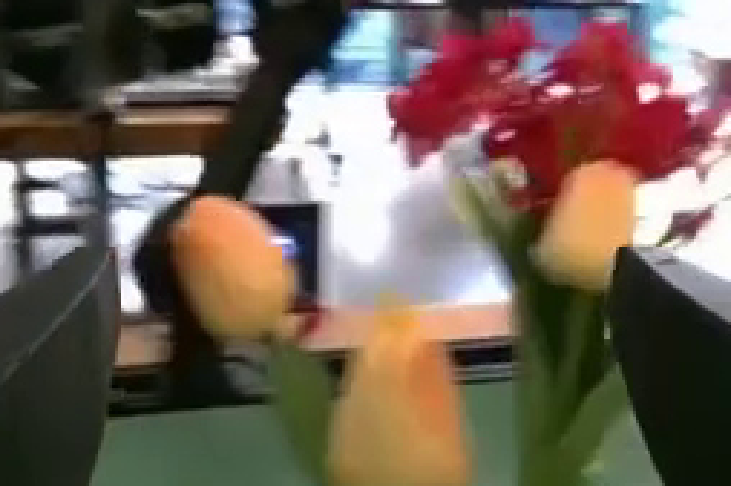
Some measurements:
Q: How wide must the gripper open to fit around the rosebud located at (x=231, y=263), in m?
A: Roughly 0.033 meters.
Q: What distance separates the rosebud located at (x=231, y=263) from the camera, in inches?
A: Roughly 11.5 inches.
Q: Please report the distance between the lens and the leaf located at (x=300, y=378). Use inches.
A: Roughly 12.2 inches.
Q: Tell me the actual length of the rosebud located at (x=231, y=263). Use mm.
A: Roughly 48 millimeters.
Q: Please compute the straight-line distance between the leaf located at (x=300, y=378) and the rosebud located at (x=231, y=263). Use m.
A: Roughly 0.049 meters.
